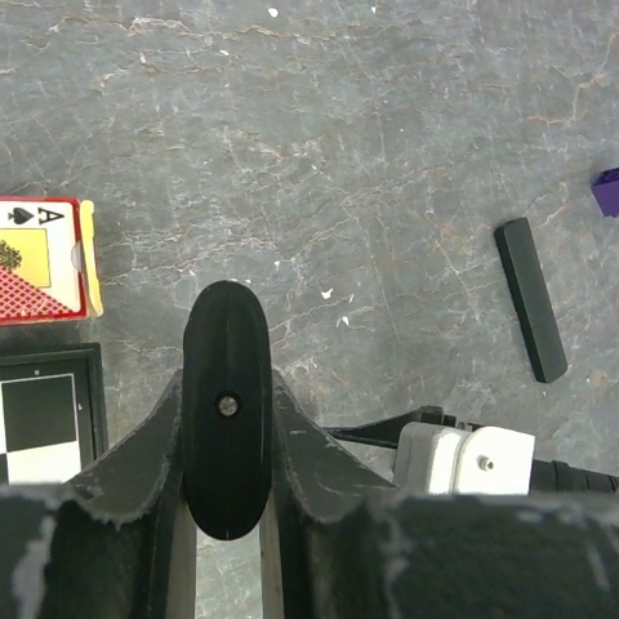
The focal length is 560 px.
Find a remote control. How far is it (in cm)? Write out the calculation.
Location: (531, 299)
Edges: (509, 222), (553, 379)
Size in the image = √((553 - 509)² + (379 - 222)²) = 163 px
Real size ≈ 15.1 cm
Distance = focal length · real size / size in the image = 560 · 15.1 / 163 = 51.9 cm
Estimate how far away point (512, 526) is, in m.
0.033
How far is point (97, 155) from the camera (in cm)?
32.7
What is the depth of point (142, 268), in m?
0.337
